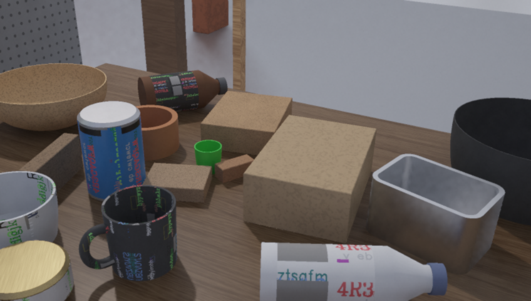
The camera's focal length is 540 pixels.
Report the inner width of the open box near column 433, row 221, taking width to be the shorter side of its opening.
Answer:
0.076 meters
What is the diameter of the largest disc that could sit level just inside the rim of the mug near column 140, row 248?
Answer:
0.069 meters
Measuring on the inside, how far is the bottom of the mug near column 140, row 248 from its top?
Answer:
0.064 meters
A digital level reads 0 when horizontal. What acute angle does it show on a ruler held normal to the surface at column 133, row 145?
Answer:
0°
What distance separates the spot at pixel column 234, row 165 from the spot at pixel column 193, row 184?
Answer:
0.068 meters
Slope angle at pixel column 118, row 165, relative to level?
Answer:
90°
